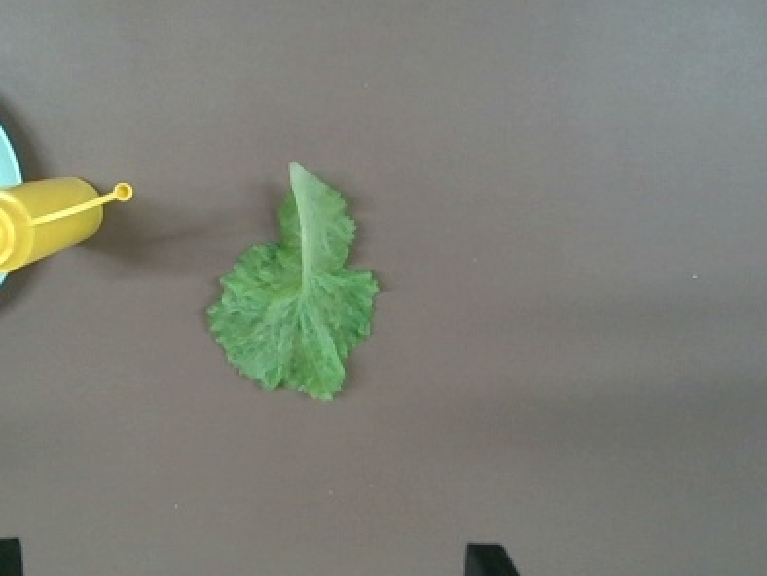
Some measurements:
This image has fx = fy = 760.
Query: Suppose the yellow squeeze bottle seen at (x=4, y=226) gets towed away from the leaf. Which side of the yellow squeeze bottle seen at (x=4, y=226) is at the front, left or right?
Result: left
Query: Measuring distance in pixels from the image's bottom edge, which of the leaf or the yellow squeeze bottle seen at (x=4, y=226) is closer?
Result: the leaf
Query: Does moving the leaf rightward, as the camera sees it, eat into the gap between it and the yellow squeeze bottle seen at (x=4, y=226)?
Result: no
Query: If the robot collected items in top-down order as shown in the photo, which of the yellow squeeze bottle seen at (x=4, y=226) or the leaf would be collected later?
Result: the leaf
